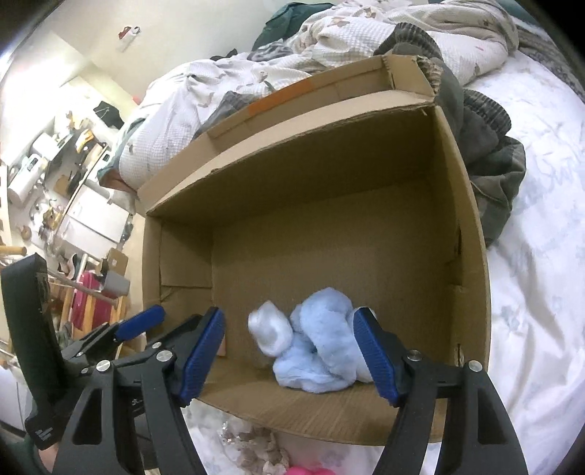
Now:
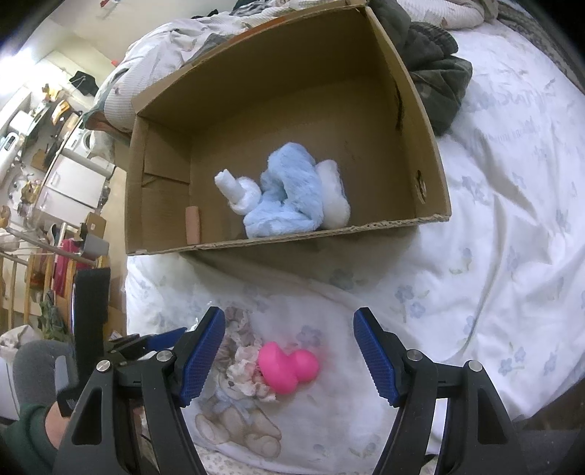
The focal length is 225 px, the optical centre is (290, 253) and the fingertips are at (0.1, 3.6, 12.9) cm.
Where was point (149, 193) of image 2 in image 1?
[168, 307]
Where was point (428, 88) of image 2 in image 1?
[484, 202]
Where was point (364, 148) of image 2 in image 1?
[407, 286]
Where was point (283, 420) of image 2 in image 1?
out of view
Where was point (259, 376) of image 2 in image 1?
out of view
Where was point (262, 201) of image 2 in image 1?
[293, 345]
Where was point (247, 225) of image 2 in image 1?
[278, 377]
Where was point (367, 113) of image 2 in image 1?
[413, 239]
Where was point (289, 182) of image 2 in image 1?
[323, 351]
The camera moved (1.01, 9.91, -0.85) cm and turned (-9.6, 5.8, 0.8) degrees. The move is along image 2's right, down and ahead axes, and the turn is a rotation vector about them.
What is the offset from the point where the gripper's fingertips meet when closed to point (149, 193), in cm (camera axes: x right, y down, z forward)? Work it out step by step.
Match in image 1: (168, 307)
Lens distortion: too large to triangulate
Depth ≈ 22.5 cm
Right of the camera ≈ -17.0 cm
Down from the camera ≈ -7.2 cm
From the fingertips = (right, down, depth) − fingertips = (-17.0, -7.2, 22.5) − (0.1, 3.6, 12.9) = (-17.1, -10.8, 9.6) cm
Between the fingers? no
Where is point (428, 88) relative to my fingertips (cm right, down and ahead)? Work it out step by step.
Match in image 1: (484, 202)
Lens distortion: too large to triangulate
Depth ≈ 15.0 cm
Right of the camera ≈ 14.1 cm
Down from the camera ≈ -16.9 cm
From the fingertips = (right, down, depth) − fingertips = (14.1, -16.9, 15.0) − (0.1, 3.6, 12.9) = (14.0, -20.5, 2.1) cm
Between the fingers? no
